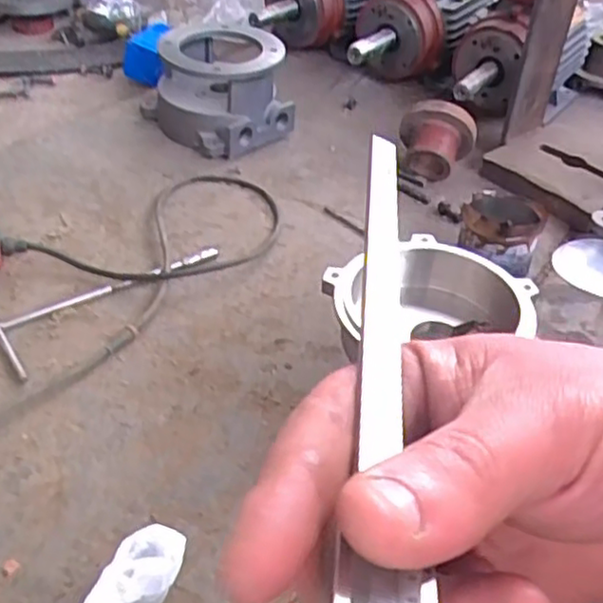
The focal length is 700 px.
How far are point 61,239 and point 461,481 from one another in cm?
85.1

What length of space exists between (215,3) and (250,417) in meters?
0.961

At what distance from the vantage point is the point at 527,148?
1.084m

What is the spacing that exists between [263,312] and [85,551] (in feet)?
1.103

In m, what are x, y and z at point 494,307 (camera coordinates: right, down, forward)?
(0.204, 0.006, 0.731)

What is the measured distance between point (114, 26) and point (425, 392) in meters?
1.360

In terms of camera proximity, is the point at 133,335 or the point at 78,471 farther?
the point at 133,335

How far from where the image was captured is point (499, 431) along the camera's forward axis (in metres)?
0.158

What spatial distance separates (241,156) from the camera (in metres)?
1.085

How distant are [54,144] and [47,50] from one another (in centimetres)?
38.2

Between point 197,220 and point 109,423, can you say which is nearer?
point 109,423

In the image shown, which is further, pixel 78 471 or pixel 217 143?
pixel 217 143

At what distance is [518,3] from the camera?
1.126 m

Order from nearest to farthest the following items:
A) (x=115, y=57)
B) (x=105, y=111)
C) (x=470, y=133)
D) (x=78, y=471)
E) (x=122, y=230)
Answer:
1. (x=78, y=471)
2. (x=122, y=230)
3. (x=470, y=133)
4. (x=105, y=111)
5. (x=115, y=57)

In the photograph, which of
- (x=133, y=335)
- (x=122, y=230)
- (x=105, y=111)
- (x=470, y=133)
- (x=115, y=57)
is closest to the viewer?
(x=133, y=335)

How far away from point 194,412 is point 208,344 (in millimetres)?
101

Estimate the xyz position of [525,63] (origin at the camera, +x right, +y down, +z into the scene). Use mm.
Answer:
(330, -351, 1020)

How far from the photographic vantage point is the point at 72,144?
3.663ft

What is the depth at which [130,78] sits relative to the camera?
4.231 ft

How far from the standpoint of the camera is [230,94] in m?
1.057

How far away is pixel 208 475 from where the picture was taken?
653 millimetres

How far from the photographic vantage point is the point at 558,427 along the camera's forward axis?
0.163 m

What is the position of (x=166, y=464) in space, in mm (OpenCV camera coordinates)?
(-128, 155, 664)
